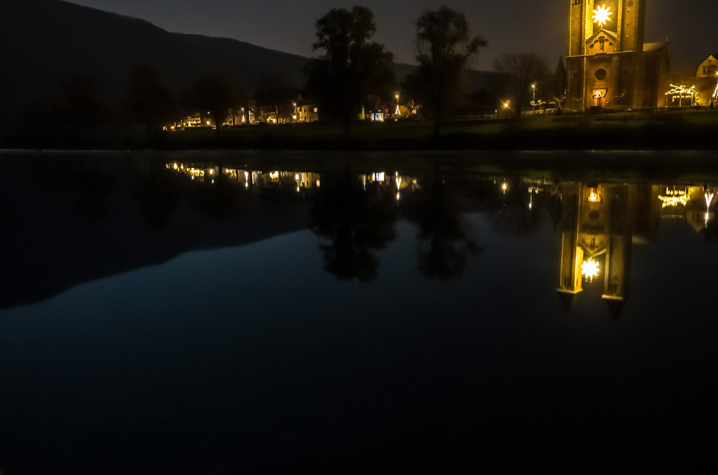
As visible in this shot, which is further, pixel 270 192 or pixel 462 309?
pixel 270 192

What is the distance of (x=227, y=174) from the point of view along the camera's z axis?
36898 millimetres

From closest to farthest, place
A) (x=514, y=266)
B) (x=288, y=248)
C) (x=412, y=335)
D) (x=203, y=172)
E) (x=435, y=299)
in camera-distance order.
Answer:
(x=412, y=335), (x=435, y=299), (x=514, y=266), (x=288, y=248), (x=203, y=172)

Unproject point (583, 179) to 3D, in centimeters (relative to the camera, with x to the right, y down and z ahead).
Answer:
(932, -241, 2436)

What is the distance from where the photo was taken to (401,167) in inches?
1487

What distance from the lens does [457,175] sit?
30.7m

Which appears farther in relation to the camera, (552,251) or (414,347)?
(552,251)

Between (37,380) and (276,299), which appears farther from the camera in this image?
(276,299)

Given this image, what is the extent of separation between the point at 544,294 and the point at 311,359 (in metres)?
3.46

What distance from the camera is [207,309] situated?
25.7 feet

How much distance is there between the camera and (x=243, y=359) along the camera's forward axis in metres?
5.97

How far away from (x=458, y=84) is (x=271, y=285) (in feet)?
178

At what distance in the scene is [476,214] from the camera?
15.8 metres

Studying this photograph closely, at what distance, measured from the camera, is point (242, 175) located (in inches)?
1378

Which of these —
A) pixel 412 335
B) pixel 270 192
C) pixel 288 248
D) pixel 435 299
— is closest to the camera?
pixel 412 335

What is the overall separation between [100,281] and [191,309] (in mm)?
2694

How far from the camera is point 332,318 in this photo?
23.4 feet

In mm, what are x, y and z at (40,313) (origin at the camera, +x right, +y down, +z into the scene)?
(-4095, 1000, 8125)

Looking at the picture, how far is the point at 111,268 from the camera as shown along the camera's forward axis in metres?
10.7

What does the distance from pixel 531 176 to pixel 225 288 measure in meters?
22.0

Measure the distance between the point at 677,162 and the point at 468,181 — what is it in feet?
54.5

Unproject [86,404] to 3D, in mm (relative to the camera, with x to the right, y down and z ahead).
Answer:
(-2264, 1403, 5169)

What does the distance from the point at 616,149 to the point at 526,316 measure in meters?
42.8
